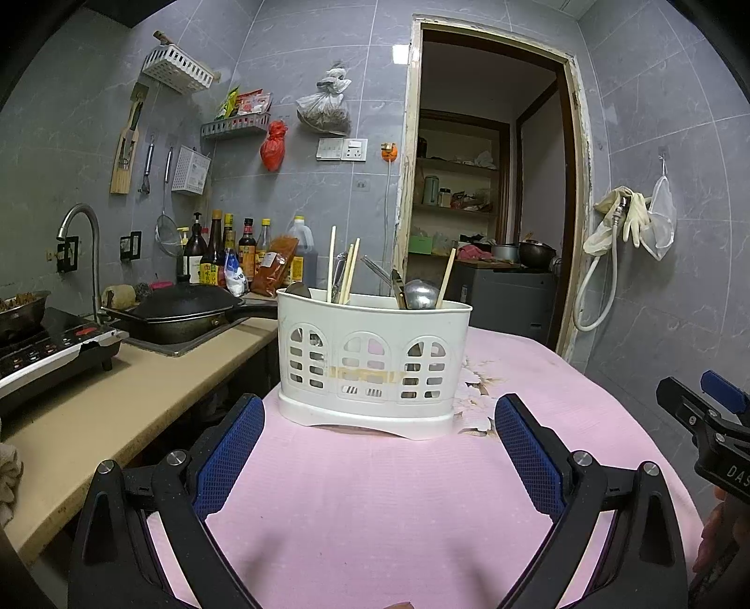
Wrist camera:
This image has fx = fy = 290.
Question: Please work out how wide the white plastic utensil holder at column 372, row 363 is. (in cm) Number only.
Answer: 17.4

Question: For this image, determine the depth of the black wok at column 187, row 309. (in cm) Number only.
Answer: 48.7

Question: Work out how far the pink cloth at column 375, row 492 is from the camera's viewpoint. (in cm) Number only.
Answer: 18.5

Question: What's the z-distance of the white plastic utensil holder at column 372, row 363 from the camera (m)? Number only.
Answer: 0.246

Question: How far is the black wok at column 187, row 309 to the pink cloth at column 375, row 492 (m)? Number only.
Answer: 0.504

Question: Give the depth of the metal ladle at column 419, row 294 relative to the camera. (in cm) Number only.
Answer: 29.7

